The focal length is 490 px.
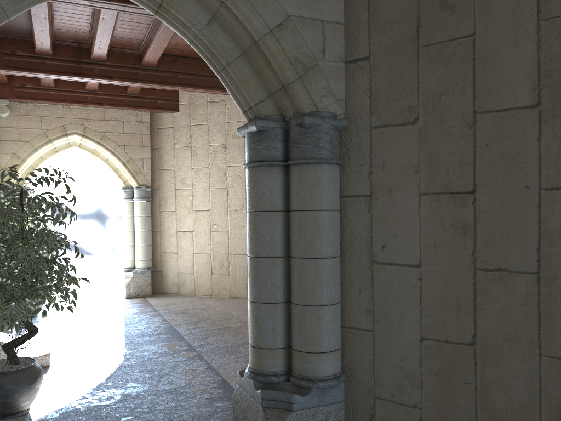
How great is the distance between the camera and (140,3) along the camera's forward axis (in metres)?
2.23

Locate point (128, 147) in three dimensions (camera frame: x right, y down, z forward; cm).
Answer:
(-237, -133, 756)

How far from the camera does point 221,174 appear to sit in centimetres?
751

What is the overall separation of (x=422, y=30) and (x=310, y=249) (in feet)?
3.72

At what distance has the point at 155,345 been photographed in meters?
4.79

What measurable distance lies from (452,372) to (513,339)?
0.32 meters

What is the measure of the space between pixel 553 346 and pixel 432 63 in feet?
4.32

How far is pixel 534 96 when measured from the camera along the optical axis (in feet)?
6.45

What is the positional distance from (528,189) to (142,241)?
257 inches

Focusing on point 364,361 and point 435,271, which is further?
point 364,361

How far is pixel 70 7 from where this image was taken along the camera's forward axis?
15.6 ft

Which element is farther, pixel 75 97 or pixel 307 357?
pixel 75 97

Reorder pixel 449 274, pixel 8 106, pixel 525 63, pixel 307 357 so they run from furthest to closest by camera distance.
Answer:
pixel 8 106, pixel 307 357, pixel 449 274, pixel 525 63

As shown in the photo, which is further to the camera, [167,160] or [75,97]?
[167,160]

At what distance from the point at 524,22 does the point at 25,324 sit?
3.31 meters

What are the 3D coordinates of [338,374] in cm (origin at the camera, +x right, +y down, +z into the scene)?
(29, 71, 242)

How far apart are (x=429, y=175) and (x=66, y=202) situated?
8134 mm

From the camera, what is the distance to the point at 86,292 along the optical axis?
8.30 meters

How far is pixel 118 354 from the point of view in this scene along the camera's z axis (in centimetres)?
448

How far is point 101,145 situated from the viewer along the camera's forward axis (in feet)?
24.3

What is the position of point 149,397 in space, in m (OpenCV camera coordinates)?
(-0.92, 1.16, 3.42)

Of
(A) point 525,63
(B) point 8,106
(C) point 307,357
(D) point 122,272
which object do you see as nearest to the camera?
(A) point 525,63

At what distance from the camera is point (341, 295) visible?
2.55 metres
